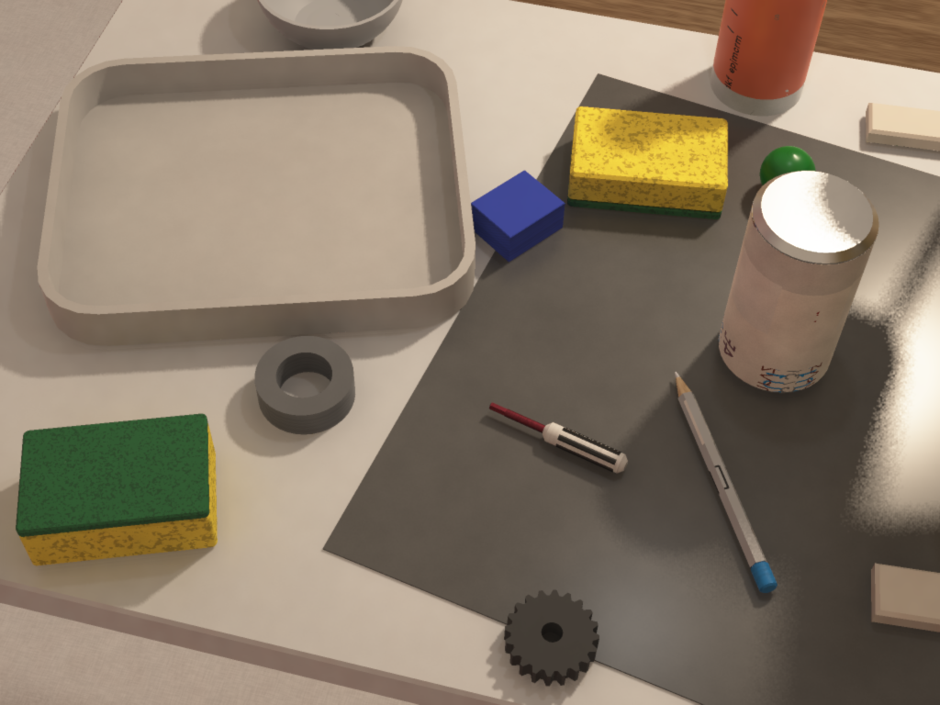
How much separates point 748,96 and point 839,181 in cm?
21.4

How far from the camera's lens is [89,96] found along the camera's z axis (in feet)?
3.024

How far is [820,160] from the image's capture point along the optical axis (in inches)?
35.99

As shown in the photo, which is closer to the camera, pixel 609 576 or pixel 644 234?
pixel 609 576

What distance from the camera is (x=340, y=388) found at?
0.774 m

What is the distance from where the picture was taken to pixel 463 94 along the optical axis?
95.0 cm

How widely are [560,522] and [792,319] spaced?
0.545 feet

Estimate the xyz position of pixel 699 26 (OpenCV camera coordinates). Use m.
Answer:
(0.215, -0.305, 1.285)

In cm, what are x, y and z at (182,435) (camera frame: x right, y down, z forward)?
(-15.3, 4.4, 73.1)

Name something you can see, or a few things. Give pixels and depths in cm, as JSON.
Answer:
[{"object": "can", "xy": [796, 279], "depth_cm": 71.5}, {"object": "tray", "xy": [257, 196], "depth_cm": 88.3}]

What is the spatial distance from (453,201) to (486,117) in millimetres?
85

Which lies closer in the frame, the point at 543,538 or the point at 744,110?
the point at 543,538

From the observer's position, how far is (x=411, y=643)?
2.300 feet

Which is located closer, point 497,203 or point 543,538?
point 543,538

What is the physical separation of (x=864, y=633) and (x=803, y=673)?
4.1 centimetres

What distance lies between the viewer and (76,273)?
2.763ft

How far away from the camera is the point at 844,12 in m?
1.235

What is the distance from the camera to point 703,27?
1.286 m
